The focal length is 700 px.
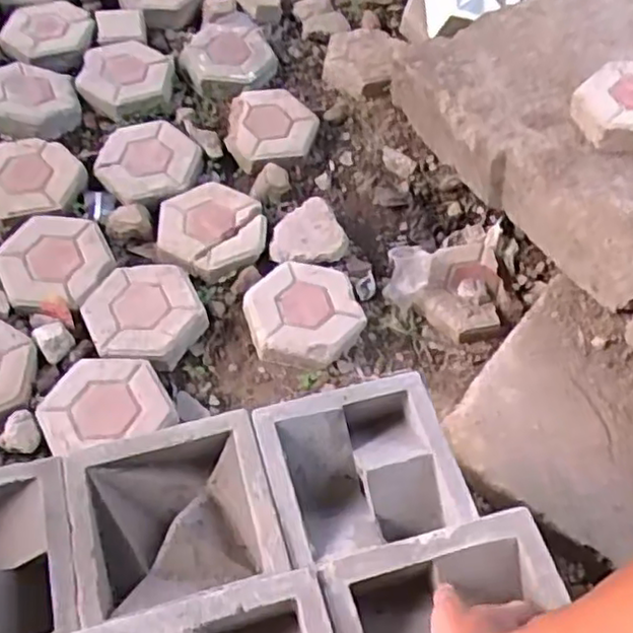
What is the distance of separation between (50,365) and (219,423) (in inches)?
22.16

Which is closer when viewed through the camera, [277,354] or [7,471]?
[7,471]

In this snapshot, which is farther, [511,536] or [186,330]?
[186,330]

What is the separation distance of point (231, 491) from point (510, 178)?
0.837 m

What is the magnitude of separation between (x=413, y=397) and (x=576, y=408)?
465 mm

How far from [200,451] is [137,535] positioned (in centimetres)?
10.6

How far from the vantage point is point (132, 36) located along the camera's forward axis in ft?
5.054

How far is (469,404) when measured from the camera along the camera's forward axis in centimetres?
111.8

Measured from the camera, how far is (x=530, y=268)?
1.393 meters

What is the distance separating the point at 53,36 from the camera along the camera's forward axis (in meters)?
1.533

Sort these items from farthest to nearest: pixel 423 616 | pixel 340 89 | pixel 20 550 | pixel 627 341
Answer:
1. pixel 340 89
2. pixel 627 341
3. pixel 20 550
4. pixel 423 616

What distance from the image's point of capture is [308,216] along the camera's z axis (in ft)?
4.452

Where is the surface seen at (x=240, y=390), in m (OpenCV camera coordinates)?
(-0.130, 0.126, 1.204)

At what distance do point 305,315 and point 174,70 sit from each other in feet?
2.132

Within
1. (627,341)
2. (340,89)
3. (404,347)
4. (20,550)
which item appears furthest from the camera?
(340,89)

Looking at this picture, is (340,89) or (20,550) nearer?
(20,550)

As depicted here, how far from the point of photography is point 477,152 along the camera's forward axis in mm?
1323

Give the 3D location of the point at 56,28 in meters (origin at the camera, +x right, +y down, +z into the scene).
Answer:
(-0.568, -0.628, 1.540)

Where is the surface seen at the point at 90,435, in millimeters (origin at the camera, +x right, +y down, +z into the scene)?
(-354, 187, 1095)

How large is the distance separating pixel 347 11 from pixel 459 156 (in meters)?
0.603

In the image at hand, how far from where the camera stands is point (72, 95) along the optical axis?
1.458 m

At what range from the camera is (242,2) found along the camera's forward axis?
162.2cm

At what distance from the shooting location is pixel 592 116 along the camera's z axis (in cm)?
121.2
